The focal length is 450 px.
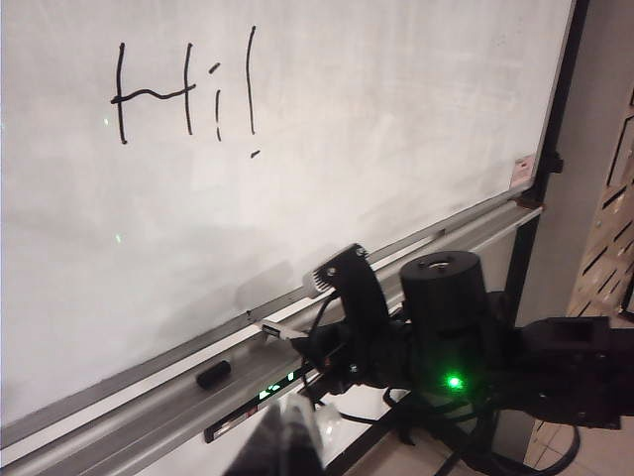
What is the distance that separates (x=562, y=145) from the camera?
1.041 meters

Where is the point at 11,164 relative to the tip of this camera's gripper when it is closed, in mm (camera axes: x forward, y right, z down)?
(198, -194, -87)

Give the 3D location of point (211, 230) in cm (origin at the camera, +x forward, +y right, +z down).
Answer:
(42.7, -10.8, -0.8)

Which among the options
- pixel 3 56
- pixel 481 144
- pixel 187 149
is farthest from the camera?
pixel 481 144

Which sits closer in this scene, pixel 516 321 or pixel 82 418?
pixel 82 418

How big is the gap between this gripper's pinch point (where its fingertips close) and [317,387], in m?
0.301

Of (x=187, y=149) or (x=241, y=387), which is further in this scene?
(x=241, y=387)

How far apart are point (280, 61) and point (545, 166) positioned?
2.814 feet

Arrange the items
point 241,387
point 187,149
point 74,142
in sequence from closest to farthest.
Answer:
1. point 74,142
2. point 187,149
3. point 241,387

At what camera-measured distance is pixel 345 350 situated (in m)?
0.407

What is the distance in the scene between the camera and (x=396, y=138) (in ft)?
1.958

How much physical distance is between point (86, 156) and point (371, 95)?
32.5cm

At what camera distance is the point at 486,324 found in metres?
0.318

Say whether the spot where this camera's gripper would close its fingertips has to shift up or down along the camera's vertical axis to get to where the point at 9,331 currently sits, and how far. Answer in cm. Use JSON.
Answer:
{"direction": "down", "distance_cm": 2.9}

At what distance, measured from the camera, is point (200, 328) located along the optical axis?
460mm

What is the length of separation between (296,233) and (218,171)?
0.450 feet

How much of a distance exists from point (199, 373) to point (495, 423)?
4.002ft

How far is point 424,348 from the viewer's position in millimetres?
339

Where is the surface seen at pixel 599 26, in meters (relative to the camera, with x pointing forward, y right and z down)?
(0.923, 0.563, -0.437)

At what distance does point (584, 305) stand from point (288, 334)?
1.209 metres

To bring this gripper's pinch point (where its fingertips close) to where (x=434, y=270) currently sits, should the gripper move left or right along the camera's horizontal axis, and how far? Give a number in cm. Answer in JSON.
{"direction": "right", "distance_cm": 8.9}

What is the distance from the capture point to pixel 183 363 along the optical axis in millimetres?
453

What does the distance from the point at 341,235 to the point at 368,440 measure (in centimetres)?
116.4

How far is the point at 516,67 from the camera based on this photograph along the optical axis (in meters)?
0.790

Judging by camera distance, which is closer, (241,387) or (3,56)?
(3,56)

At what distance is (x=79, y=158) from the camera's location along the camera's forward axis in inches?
12.66

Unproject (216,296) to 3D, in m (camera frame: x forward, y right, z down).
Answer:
(0.460, -0.111, 0.058)
